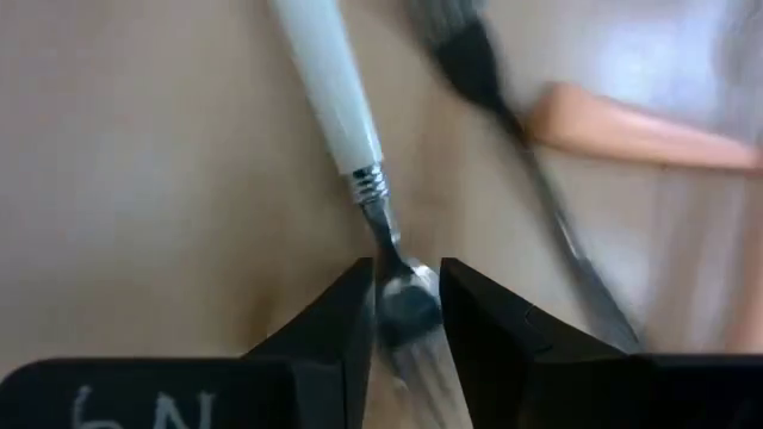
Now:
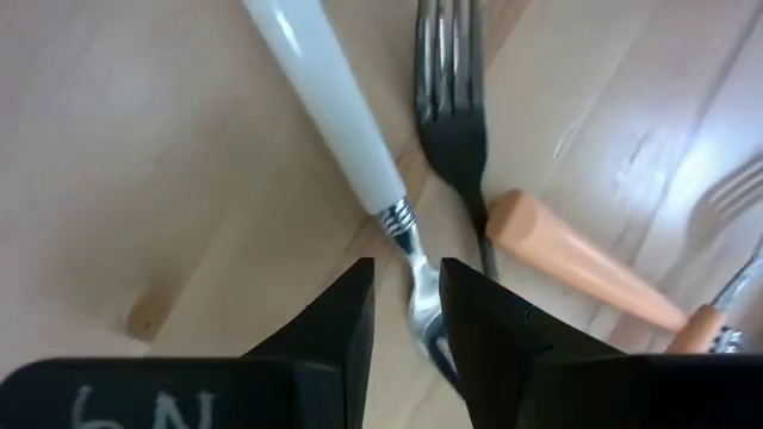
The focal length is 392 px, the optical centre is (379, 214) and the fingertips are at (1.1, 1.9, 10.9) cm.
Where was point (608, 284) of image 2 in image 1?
[668, 146]
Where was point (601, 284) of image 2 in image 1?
[660, 148]
